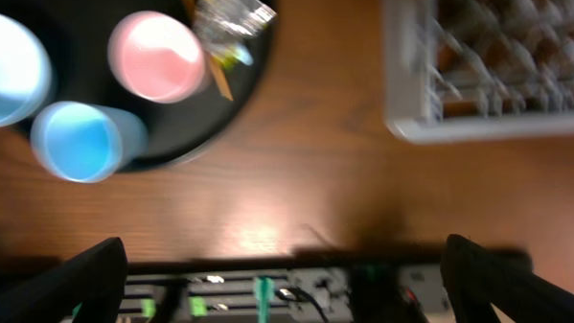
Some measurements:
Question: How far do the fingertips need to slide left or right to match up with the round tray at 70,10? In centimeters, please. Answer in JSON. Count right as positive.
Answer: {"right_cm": -24.8}

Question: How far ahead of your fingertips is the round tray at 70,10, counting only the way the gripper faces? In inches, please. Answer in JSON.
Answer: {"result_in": 12.4}

